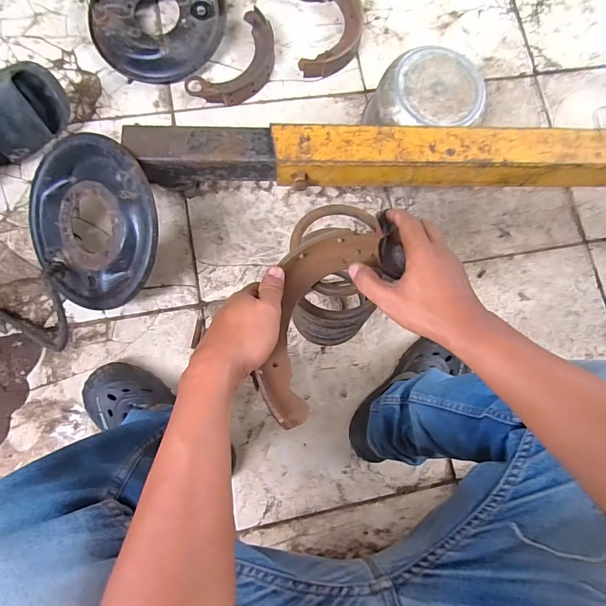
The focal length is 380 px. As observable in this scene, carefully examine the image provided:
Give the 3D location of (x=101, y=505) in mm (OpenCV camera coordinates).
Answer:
(-154, 155, 289)

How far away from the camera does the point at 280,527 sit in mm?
645

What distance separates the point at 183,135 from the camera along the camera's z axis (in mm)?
598

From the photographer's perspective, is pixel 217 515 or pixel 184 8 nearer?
pixel 217 515

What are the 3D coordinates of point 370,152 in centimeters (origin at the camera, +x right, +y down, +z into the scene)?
(10.8, -23.7, 61.1)

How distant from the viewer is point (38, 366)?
26.85 inches

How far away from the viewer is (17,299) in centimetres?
70.7

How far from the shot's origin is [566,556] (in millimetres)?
290

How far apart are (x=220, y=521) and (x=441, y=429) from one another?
33.2cm

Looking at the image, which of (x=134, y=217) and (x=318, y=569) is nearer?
(x=318, y=569)

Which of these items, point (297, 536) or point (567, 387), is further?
point (297, 536)

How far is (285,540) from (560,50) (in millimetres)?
1186

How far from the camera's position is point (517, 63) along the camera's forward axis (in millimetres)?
857

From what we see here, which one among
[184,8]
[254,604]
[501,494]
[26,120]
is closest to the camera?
[254,604]

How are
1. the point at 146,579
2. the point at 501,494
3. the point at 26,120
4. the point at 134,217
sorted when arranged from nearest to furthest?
the point at 146,579 → the point at 501,494 → the point at 134,217 → the point at 26,120

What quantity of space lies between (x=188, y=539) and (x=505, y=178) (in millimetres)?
709

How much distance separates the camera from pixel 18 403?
26.40 inches

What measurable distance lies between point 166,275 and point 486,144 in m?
0.605

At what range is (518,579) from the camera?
0.973 ft

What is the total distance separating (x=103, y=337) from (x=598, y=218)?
102.9 centimetres

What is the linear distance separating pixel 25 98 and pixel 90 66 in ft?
0.615

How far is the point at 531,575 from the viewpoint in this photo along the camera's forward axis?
0.295 meters

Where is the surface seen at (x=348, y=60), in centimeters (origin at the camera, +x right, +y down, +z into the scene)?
(9.7, -50.2, 81.1)
